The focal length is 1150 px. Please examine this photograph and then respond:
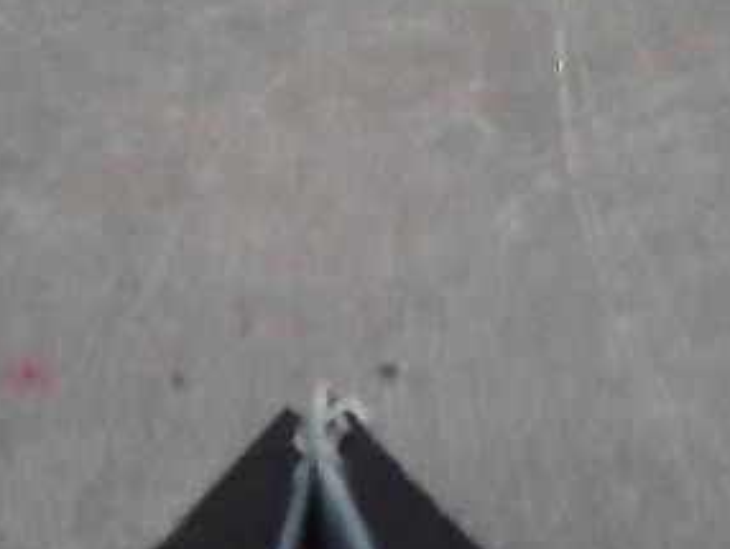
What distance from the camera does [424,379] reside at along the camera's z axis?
0.952 feet

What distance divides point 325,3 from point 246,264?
6.40 inches

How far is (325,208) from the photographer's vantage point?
0.342 meters

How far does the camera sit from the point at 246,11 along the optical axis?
437mm

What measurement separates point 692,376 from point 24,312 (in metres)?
0.173

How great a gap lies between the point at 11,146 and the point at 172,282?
86mm

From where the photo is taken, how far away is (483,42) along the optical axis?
42.7cm

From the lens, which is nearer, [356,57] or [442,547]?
[442,547]

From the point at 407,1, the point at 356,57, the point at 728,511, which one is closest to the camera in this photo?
the point at 728,511

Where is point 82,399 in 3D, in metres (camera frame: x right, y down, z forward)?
(-0.068, 0.030, 0.278)

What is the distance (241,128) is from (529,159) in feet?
0.309

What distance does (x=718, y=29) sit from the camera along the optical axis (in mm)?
442

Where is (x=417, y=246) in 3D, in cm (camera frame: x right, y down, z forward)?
(1.5, -0.8, 33.0)

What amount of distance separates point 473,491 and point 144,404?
0.265 feet

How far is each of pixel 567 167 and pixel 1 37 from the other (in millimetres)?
209

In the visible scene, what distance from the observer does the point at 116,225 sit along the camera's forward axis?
33.0 centimetres

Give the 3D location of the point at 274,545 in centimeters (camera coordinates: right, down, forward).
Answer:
(-0.7, 2.2, 9.6)

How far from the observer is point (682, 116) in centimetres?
39.3

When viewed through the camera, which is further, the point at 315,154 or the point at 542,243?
the point at 315,154

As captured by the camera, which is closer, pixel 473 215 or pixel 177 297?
pixel 177 297

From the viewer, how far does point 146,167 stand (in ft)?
1.160

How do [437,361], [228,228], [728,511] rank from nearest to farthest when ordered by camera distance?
[728,511]
[437,361]
[228,228]

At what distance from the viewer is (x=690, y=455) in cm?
27.6
